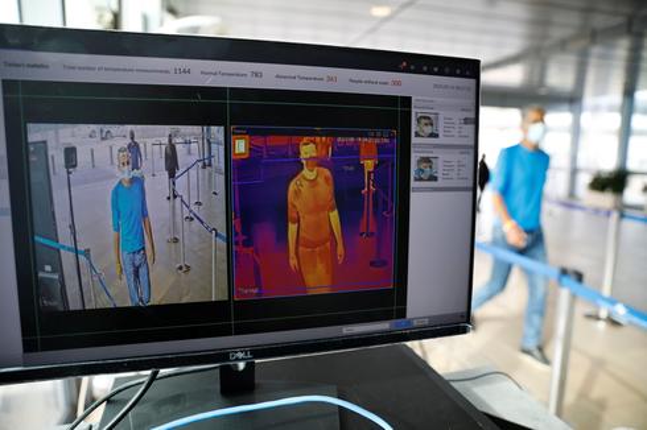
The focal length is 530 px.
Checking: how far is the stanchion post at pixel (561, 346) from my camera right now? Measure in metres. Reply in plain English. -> Depth: 3.23 meters.
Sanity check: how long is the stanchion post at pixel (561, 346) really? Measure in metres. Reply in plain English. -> About 0.88 meters, I think.
